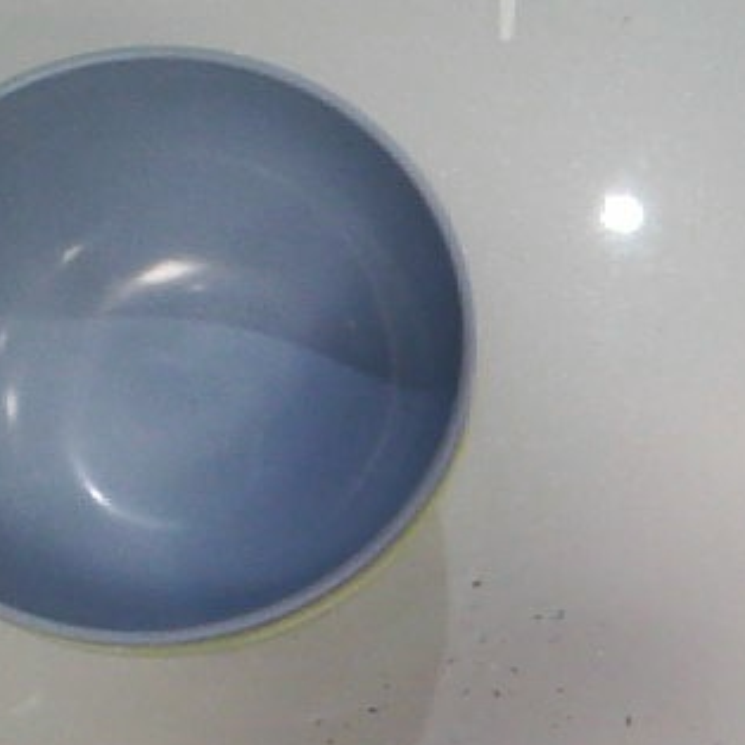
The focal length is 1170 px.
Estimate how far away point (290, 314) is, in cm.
31.0
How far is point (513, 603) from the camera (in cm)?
30.9
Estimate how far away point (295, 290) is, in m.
0.308
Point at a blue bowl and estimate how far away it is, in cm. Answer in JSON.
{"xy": [148, 319], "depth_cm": 31.0}
